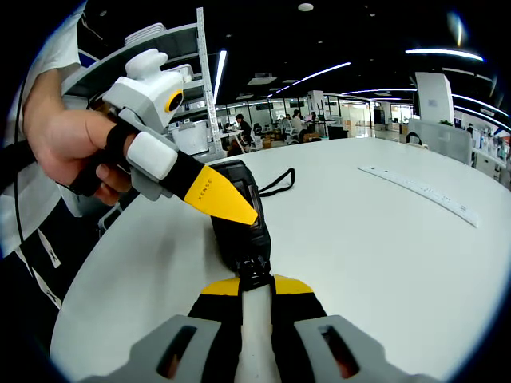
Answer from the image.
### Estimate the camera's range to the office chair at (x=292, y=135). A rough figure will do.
180 inches

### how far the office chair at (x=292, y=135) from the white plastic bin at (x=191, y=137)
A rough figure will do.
156 inches

